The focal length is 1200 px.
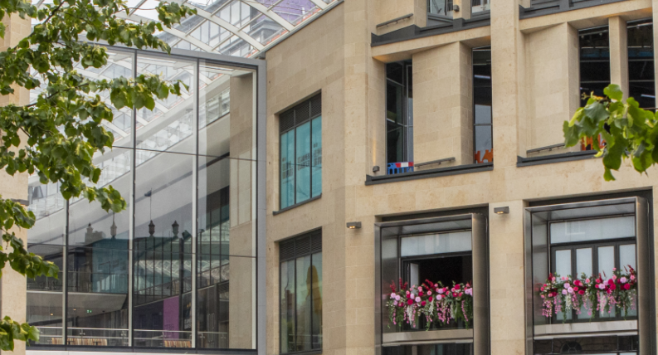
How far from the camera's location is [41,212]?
39953 mm

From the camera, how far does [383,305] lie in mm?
36209

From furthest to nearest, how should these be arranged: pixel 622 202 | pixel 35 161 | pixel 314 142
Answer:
1. pixel 314 142
2. pixel 622 202
3. pixel 35 161

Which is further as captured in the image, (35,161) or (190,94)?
(190,94)

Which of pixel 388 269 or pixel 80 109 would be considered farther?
pixel 388 269

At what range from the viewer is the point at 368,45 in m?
37.4

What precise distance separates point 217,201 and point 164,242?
2363 mm

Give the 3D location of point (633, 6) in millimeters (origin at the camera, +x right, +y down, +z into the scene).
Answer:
(8434, -4734, 33180)

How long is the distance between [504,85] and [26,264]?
26.7m

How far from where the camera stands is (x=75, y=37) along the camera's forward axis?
947 centimetres

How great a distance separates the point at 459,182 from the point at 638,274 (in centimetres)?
603

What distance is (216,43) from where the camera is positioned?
4699 centimetres

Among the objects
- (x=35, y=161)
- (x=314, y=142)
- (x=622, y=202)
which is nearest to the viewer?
(x=35, y=161)

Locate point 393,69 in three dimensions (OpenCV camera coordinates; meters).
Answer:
(2.07, -3.40, 38.25)

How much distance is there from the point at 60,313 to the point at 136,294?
2570 millimetres

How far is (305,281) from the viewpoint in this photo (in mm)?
39336

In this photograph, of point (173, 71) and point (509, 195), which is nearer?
point (509, 195)

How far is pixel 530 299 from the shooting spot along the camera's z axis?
110 ft

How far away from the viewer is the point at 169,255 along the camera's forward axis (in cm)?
4056

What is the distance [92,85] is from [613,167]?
16.1 ft

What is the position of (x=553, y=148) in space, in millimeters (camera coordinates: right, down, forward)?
(6418, -818, 34022)

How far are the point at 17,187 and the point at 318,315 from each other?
10.8 meters

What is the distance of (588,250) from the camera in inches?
1310
